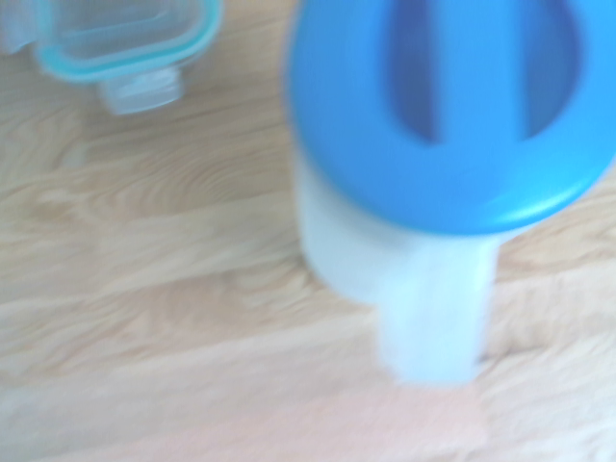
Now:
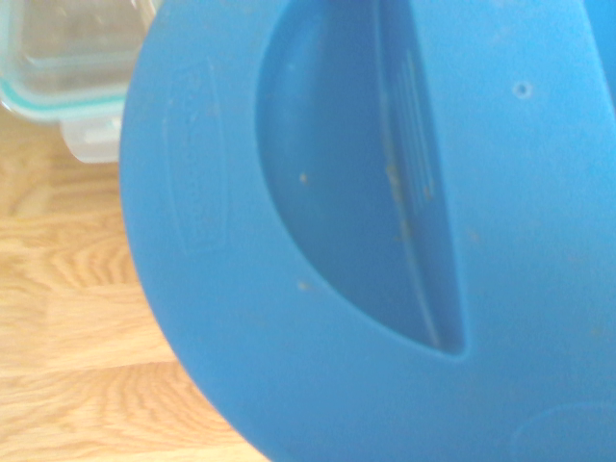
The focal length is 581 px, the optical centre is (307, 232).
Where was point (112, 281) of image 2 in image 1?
[149, 214]
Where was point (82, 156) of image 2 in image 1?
[118, 109]
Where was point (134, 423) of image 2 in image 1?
[182, 327]
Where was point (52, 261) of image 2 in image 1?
[96, 203]
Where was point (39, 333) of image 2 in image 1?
[93, 263]
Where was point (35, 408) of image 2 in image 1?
[98, 323]
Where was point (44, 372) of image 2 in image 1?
[102, 294]
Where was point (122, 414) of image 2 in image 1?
[172, 321]
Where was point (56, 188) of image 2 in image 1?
[90, 142]
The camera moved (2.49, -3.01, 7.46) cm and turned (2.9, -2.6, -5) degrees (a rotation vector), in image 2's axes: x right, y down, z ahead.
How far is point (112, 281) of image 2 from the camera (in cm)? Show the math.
In image 1: (149, 214)
Lens distortion: small
Corrected for the turn = (149, 214) rotated by (-2.9, 2.6, 5) degrees = (178, 231)
Parallax in x = 178 − 112 = 66 px
Pixels from centre = 178 − 307 = -129 px
Depth = (focal length × move right − pixels from centre × move ahead) / parallax = (581 × 2.49 − (-129) × 7.46) / 66 = (1446.69 − (-962.34)) / 66 = 2409.03 / 66 = 36.5 cm
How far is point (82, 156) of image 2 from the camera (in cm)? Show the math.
In image 1: (118, 109)
Lens distortion: small
Corrected for the turn = (118, 109) rotated by (-2.9, 2.6, 5) degrees = (158, 126)
Parallax in x = 158 − 82 = 76 px
Pixels from centre = 158 − 307 = -149 px
Depth = (focal length × move right − pixels from centre × move ahead) / parallax = (581 × 2.49 − (-149) × 7.46) / 76 = (1446.69 − (-1111.54)) / 76 = 2558.23 / 76 = 33.7 cm
